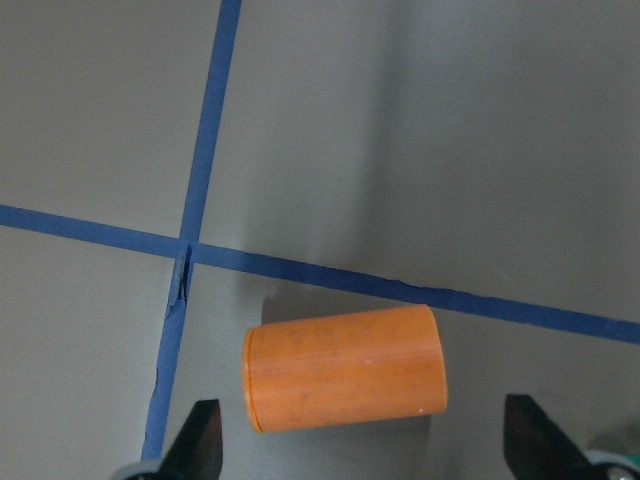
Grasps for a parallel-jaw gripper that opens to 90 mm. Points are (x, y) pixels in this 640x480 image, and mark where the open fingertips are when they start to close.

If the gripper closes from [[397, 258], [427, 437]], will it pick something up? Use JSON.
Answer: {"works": true}

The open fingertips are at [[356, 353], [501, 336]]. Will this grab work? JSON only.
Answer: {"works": false, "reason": "finger_hits_object"}

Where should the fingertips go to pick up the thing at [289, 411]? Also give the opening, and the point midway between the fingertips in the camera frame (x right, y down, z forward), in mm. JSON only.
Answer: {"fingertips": [[333, 286], [352, 427]], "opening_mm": 65, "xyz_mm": [9, 52, 211]}

